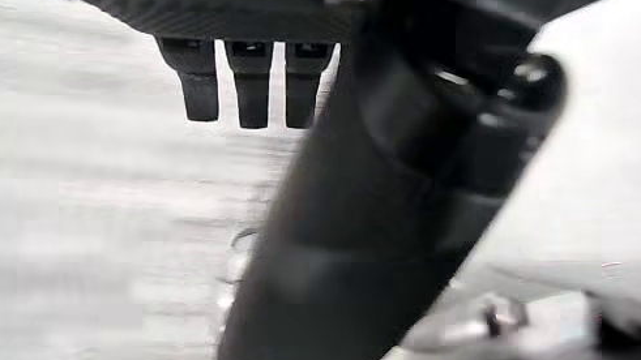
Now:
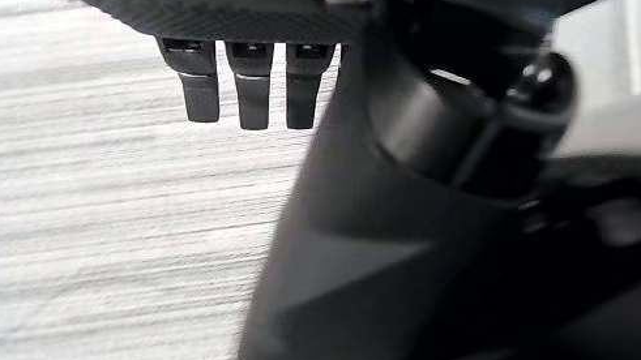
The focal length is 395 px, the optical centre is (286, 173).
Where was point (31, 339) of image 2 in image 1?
out of view
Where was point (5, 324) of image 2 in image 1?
out of view
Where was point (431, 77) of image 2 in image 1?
on the gripper
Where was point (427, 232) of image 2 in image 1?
on the gripper
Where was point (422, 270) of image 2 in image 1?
on the gripper
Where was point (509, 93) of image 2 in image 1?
on the gripper
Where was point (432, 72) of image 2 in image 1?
on the gripper
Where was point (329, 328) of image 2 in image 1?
on the gripper
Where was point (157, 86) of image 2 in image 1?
[14, 67]
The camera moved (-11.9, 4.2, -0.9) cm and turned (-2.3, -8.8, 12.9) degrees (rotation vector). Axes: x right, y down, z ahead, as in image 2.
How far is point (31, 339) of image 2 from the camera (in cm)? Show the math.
Same point in image 1: out of view, so can't triangulate
Depth by eye ≈ 60.3 cm
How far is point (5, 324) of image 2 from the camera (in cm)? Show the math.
Same point in image 1: out of view, so can't triangulate
Depth by eye ≈ 60.6 cm
